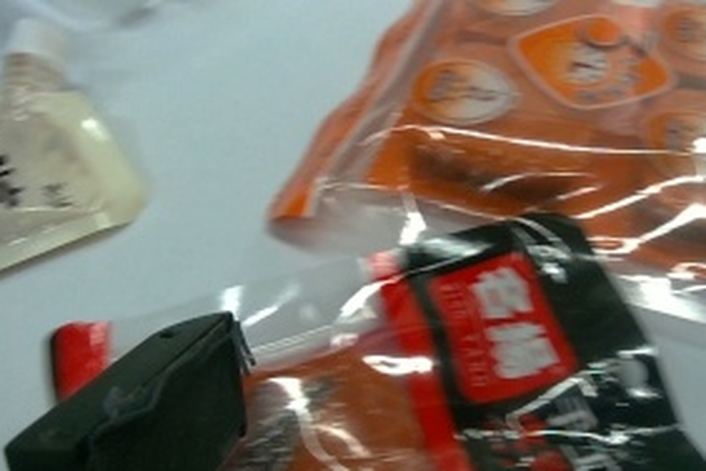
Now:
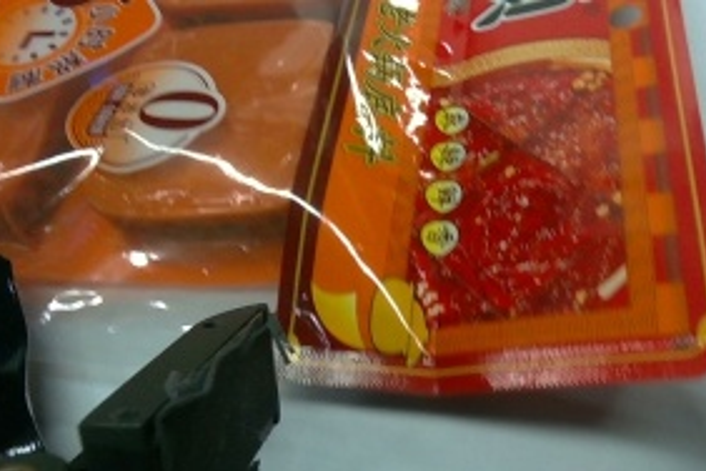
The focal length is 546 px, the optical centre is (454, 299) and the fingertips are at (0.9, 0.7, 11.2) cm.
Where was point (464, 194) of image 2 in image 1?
out of view
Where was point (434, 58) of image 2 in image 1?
out of view
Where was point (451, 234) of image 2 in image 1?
out of view
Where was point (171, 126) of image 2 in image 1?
out of view
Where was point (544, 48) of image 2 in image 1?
out of view
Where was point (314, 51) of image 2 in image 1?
out of view
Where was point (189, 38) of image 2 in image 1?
[697, 97]
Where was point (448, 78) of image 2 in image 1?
out of view
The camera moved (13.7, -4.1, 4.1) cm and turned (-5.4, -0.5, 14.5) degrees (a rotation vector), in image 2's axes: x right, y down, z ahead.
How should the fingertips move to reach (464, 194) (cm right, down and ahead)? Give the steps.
Match in image 1: out of view, so can't triangulate
Depth by eye ≈ 12.3 cm
Right of the camera = (x − centre x) × depth ÷ focal length = (464 − 454) × 12.3 ÷ 546 = 0.2 cm
Down from the camera = (y − centre y) × depth ÷ focal length = (194 − 299) × 12.3 ÷ 546 = -2.4 cm
From the fingertips = (right, down, depth) − fingertips = (0.2, -2.4, 12.3) − (0.9, 0.7, 11.2) = (-0.7, -3.1, 1.1) cm
Is that point where the fingertips would close? no
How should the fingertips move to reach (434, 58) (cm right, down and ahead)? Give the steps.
Match in image 1: out of view, so can't triangulate
Depth by eye ≈ 14.4 cm
Right of the camera = (x − centre x) × depth ÷ focal length = (434 − 454) × 14.4 ÷ 546 = -0.5 cm
Down from the camera = (y − centre y) × depth ÷ focal length = (58 − 299) × 14.4 ÷ 546 = -6.4 cm
From the fingertips = (right, down, depth) − fingertips = (-0.5, -6.4, 14.4) − (0.9, 0.7, 11.2) = (-1.4, -7.1, 3.2) cm
Is that point where the fingertips would close? no
